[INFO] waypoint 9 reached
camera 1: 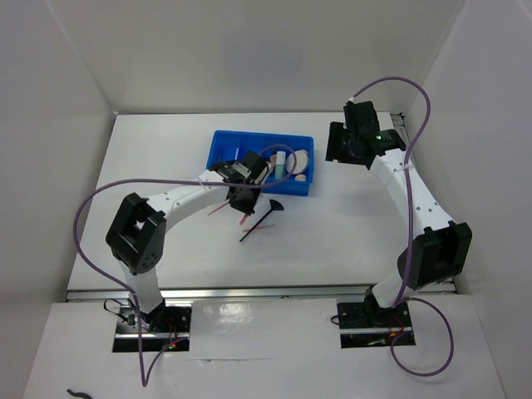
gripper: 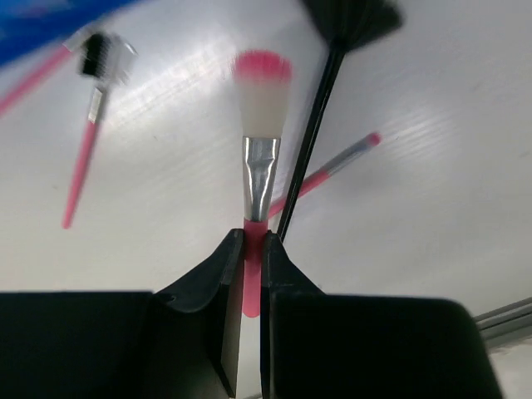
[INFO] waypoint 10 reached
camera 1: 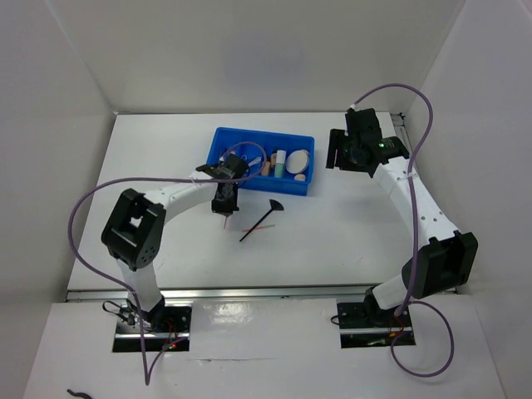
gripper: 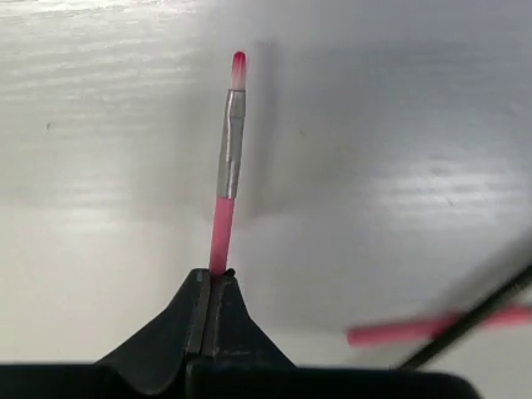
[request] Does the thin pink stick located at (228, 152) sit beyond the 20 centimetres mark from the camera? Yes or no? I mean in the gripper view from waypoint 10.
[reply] no
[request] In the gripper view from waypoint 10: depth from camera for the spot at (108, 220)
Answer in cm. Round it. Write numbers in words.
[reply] seventeen centimetres
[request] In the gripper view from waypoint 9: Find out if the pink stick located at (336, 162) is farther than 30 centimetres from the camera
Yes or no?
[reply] no
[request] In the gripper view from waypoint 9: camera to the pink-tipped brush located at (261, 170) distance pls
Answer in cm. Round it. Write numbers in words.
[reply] sixteen centimetres
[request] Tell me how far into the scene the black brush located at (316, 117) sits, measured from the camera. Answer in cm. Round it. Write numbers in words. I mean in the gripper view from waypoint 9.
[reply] eighteen centimetres
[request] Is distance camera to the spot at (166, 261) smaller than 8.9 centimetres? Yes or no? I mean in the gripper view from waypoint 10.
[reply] no
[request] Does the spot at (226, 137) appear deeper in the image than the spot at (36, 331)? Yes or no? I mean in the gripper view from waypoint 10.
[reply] no
